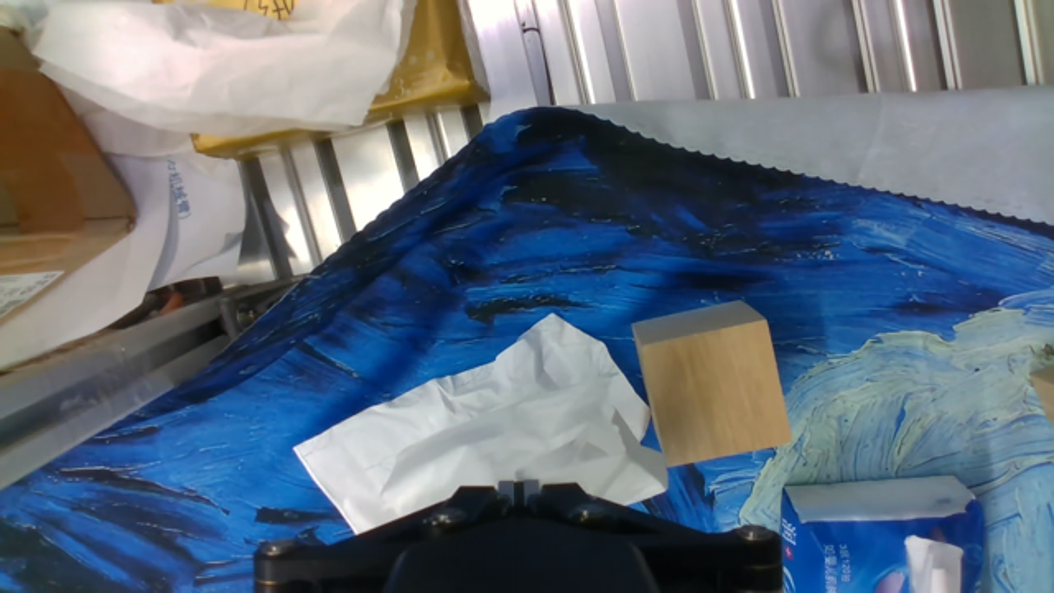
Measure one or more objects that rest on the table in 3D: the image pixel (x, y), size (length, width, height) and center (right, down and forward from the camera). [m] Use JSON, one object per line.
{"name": "wooden block", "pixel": [715, 391], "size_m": [0.065, 0.059, 0.057], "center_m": [0.087, 0.039, 0.371]}

